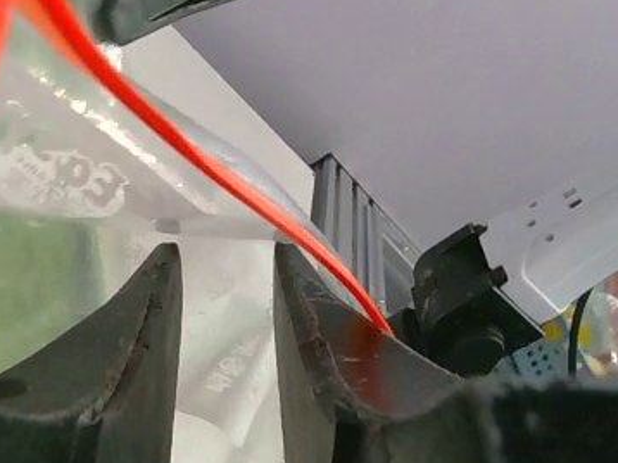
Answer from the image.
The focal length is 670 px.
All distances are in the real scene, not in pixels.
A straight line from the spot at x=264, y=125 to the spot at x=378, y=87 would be 5.5 inches long.
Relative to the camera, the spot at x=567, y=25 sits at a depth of 27.2 inches.
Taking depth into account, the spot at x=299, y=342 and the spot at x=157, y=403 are 1.0 inches apart.
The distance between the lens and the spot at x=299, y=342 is 3.8 inches.
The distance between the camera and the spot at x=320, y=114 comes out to 29.9 inches.
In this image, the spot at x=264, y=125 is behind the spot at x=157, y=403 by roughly 23.1 inches.
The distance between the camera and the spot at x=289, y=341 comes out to 4.3 inches.
